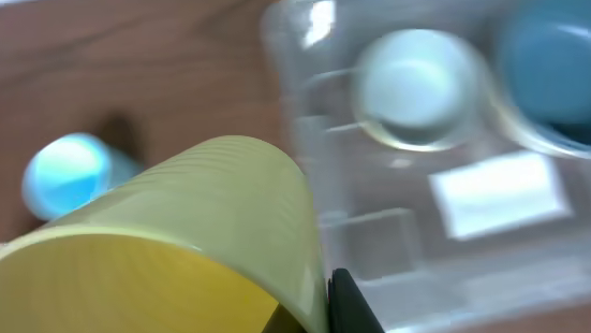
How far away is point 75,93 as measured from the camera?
45.6 cm

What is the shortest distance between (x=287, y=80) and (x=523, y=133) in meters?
0.261

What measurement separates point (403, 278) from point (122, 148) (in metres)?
0.362

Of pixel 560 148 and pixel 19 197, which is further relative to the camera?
pixel 19 197

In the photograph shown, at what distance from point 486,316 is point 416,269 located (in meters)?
0.084

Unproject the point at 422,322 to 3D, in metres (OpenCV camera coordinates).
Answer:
(0.133, 0.163, 0.357)

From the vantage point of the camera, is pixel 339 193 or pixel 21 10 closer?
pixel 339 193

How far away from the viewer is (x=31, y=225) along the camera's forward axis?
17.07 inches

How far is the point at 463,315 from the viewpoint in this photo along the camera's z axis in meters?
0.353

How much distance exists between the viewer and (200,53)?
0.443m

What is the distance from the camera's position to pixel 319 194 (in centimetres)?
39.4

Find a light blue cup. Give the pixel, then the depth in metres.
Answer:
(68, 173), 0.377 metres

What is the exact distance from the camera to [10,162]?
17.79 inches

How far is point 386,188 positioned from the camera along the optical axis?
38.5cm

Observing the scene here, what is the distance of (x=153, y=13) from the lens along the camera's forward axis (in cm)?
46.1

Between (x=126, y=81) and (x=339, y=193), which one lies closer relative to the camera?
(x=339, y=193)

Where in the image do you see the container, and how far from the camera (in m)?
[378,239], 0.377 m

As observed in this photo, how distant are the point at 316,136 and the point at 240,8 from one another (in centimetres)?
19.7

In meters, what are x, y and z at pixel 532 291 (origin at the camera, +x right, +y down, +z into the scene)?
(0.247, 0.130, 0.347)

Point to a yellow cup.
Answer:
[186, 259]
